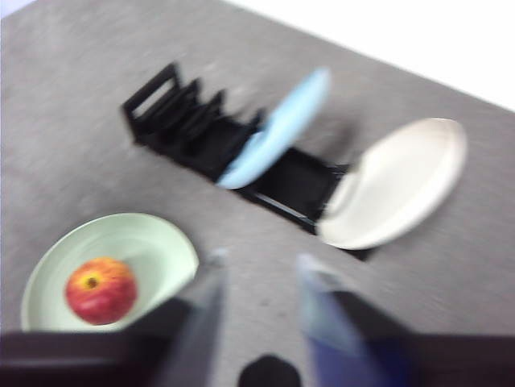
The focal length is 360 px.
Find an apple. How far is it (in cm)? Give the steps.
Pixel: (100, 288)
Endpoints: (79, 267), (126, 313)
Apparent size = √((126 - 79)² + (313 - 267)²) = 66 px
Physical size ≈ 7.2 cm
Depth = focal length × physical size / apparent size = 360 × 7.2 / 66 = 39.3 cm
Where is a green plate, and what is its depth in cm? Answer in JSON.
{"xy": [159, 254], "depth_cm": 47.5}
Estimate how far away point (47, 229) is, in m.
0.494
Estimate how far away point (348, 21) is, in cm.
70.1
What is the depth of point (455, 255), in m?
0.497
